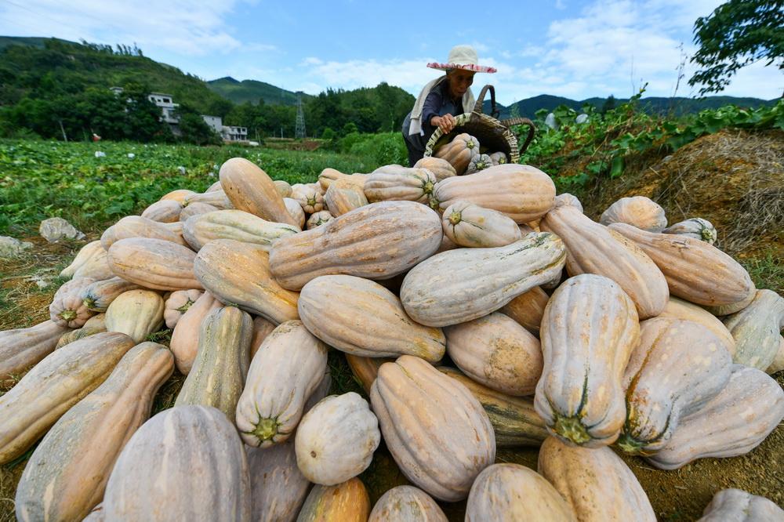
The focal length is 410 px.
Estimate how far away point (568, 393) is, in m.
0.861
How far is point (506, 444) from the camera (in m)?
1.000
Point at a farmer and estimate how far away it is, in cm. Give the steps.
Pixel: (442, 100)
Endpoints: (409, 164), (473, 50)
Span in pixels = √((473 - 409)² + (164 - 50)²) = 131 px
Physical span ≈ 73.7 cm
Depth = focal length × physical span / span in pixels = 410 × 73.7 / 131 = 230.7 cm
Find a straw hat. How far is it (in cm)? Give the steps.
Pixel: (462, 60)
Endpoints: (428, 63), (495, 67)
Span in pixels = √((495 - 428)² + (67 - 63)²) = 67 px
Physical span ≈ 35.3 cm
Depth = focal length × physical span / span in pixels = 410 × 35.3 / 67 = 216.0 cm
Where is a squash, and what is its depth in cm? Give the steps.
Pixel: (359, 244)
Endpoints: (270, 266), (439, 225)
Span in pixels = √((439 - 270)² + (266 - 225)²) = 174 px
Physical span ≈ 46.5 cm
Depth = focal length × physical span / span in pixels = 410 × 46.5 / 174 = 109.6 cm
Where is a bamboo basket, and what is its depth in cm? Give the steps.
Pixel: (486, 130)
Endpoints: (435, 130), (535, 131)
Span in pixels = √((535 - 435)² + (131 - 130)²) = 100 px
Physical span ≈ 47.1 cm
Depth = focal length × physical span / span in pixels = 410 × 47.1 / 100 = 193.1 cm
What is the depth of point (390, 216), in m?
1.073
